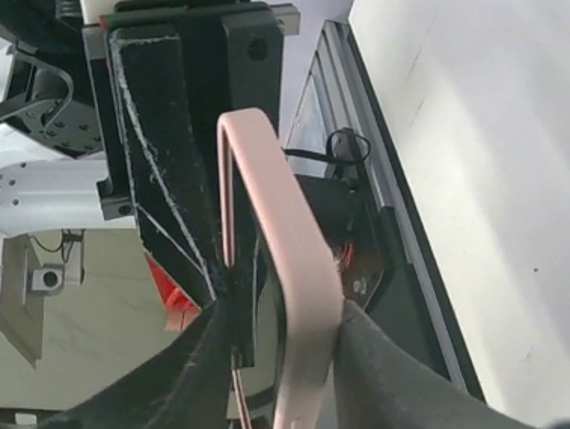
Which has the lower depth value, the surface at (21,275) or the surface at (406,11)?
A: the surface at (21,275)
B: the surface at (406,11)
B
